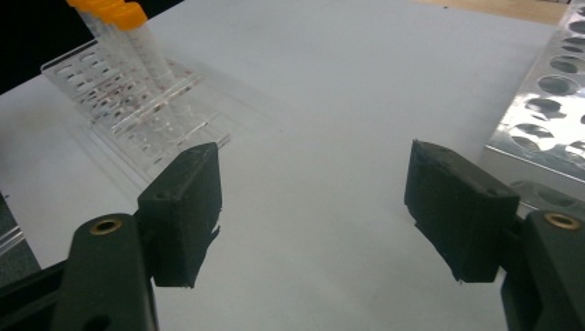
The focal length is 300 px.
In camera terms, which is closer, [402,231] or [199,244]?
[199,244]

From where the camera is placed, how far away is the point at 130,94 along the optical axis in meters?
0.232

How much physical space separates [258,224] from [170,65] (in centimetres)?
15.0

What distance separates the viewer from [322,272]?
192mm

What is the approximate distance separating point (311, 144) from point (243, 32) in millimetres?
242

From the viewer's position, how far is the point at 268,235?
0.705 ft

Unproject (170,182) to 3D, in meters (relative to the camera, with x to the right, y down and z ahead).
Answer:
(-0.031, 0.005, 0.077)

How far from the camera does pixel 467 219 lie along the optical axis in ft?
0.242

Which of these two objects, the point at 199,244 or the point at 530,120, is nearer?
the point at 199,244

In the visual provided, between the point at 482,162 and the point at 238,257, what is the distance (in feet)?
0.524

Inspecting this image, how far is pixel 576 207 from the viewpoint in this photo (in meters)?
0.136

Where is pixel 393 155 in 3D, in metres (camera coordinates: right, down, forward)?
(0.083, -0.008, 0.244)

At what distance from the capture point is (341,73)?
12.80 inches

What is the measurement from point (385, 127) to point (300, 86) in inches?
4.20

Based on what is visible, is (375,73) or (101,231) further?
(375,73)

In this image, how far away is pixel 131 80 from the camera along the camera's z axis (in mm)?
247

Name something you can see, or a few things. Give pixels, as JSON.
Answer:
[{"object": "clear rack", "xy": [130, 104]}]

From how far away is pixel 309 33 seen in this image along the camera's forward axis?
1.277ft
